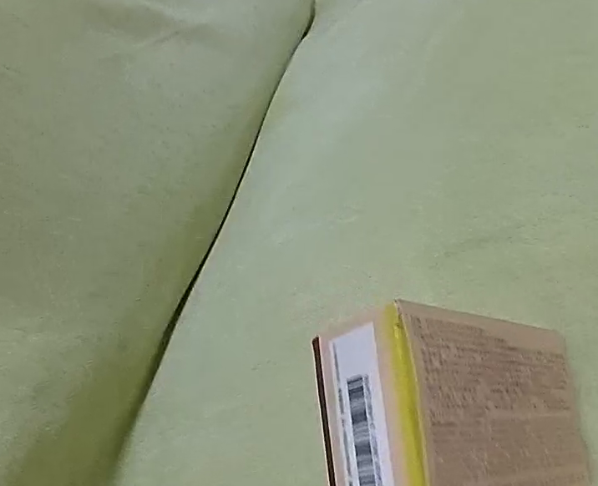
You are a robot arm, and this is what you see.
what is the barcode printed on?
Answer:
a white patch on the box's side
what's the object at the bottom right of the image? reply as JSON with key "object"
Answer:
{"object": "box"}
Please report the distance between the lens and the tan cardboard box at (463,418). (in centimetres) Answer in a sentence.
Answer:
It's 18.6 centimetres away.
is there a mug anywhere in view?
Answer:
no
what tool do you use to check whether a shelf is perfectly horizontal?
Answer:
a spirit level
